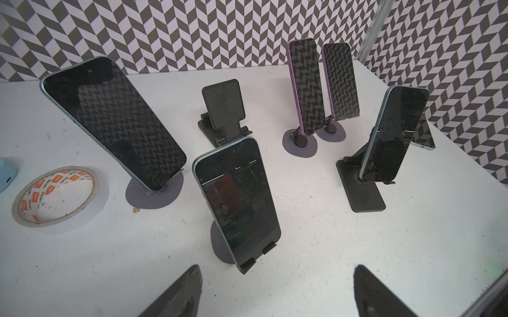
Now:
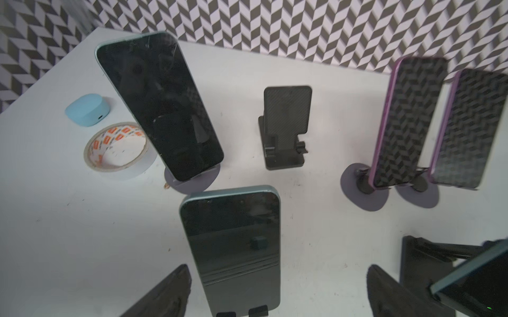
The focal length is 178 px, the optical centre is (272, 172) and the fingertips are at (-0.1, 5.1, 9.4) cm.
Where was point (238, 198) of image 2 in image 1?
[231, 149]
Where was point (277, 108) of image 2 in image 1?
[216, 103]
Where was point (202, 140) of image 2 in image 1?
[164, 147]
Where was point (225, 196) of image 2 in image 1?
[223, 149]
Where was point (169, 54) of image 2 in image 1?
[113, 76]
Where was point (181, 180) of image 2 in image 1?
[156, 189]
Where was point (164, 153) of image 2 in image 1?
[134, 167]
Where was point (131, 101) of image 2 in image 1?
[89, 124]
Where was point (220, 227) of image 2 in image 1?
[225, 178]
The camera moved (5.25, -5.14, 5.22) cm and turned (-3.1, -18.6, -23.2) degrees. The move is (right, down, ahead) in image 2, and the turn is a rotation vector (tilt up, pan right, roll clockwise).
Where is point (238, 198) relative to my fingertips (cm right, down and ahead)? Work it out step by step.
In image 1: (231, 149)
Lens distortion: small
Without the rotation = (231, 149) rotated by (3.1, 18.6, 23.2) degrees = (302, 137)
Disparity in x = 302 - 238 = 64 px
Pixels from centre = 302 - 272 = 30 px
Depth = (focal length * move right - pixels from centre * move ahead) / disparity = (178 * 5.25 - 30 * 5.22) / 64 = (934.5 - 156.6) / 64 = 777.9 / 64 = 12.2 cm
Right of the camera = (x - centre x) * depth / focal length = (238 - 272) * 12.2 / 178 = -2.3 cm
Down from the camera = (y - centre y) * depth / focal length = (198 - 172) * 12.2 / 178 = 1.8 cm
Offset = (right, down, depth) - fingertips = (-2.3, 1.8, 12.2) - (-0.1, 5.1, 9.4) = (-2.2, -3.3, 2.8) cm
If I closed now, would that point be between the fingertips? no
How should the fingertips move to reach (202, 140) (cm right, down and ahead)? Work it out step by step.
In image 1: (164, 147)
Lens distortion: small
Without the rotation = (164, 147) rotated by (3.1, 18.6, 23.2) degrees = (248, 115)
Disparity in x = 248 - 202 = 46 px
Pixels from centre = 248 - 272 = -24 px
Depth = (focal length * move right - pixels from centre * move ahead) / disparity = (178 * 5.25 - (-24) * 5.22) / 46 = (934.5 - (-125.28)) / 46 = 1059.78 / 46 = 23.0 cm
Right of the camera ≈ -9.1 cm
Down from the camera ≈ -3.9 cm
Offset = (right, down, depth) - fingertips = (-9.1, -3.9, 23.0) - (-0.1, 5.1, 9.4) = (-9.0, -9.0, 13.6) cm
If I closed now, would that point be between the fingertips? no
